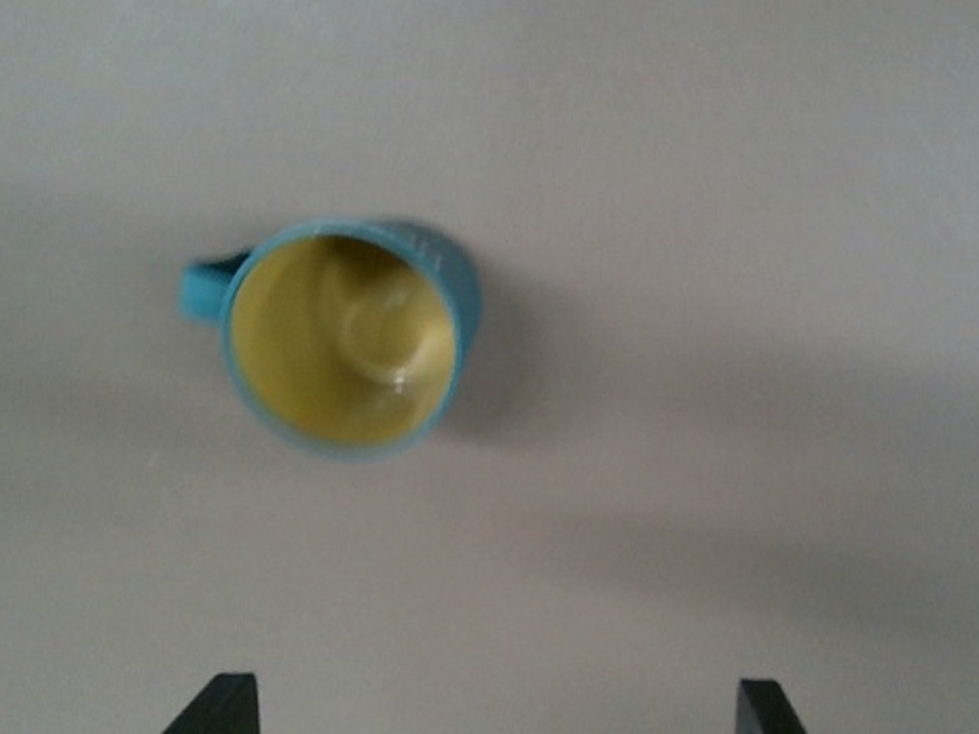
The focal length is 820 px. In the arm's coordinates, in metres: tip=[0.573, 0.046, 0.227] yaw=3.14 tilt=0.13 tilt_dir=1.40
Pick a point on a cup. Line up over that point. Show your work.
Cup: pixel (345, 316)
Where the gripper would land: (541, 409)
Offset right in the picture ~ -0.089 m
Offset up in the picture ~ 0.045 m
Picture right, in the arm's axes = (cos(yaw), sin(yaw)) = (cos(3.14), sin(3.14)) = (-1.000, 0.002)
Picture up, in the arm's axes = (-sin(yaw), cos(yaw)) = (-0.002, -1.000)
Move = offset right * picture right + offset up * picture up = -0.089 * (-1.000, 0.002) + 0.045 * (-0.002, -1.000) = (0.089, -0.045) m
New position = tip + move = (0.573, 0.046) + (0.089, -0.045) = (0.662, 0.001) m
Length of the move = sqrt(0.089**2 + (-0.045)**2) = 0.100 m
Lined up before the move (within 0.02 m)? 0.100 >= 0.02, so no
